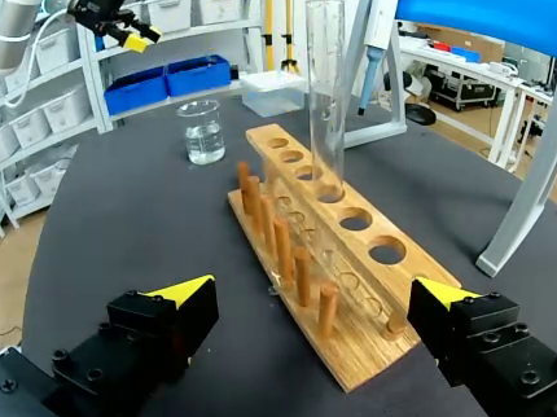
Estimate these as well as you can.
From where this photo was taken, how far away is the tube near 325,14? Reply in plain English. From where the picture was taken, the tube near 325,14 is about 4.5 inches away.
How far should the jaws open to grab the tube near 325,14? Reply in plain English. To grasp the tube near 325,14, the gripper must open about 0.8 inches.
